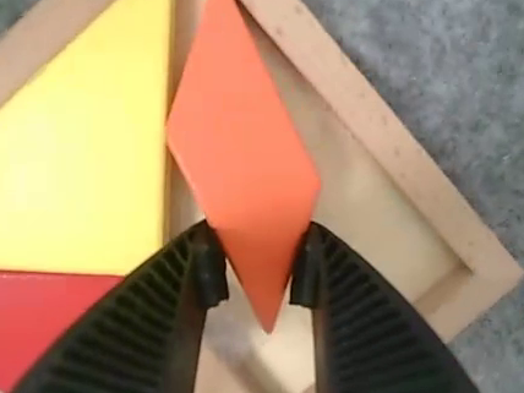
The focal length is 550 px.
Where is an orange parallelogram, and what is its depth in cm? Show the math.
Pixel: (243, 153)
Edge pixels: (189, 182), (297, 129)
Span in pixels = sqrt((297 - 189)^2 + (182 - 129)^2) = 120 px
Actual span: about 2.5 cm
Depth = focal length * actual span / span in pixels = 550 * 2.5 / 120 = 11.5 cm
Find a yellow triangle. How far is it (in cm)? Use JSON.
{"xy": [61, 165], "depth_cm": 11.9}
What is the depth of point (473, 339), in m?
0.15
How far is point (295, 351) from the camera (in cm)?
14.4
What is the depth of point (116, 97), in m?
0.12
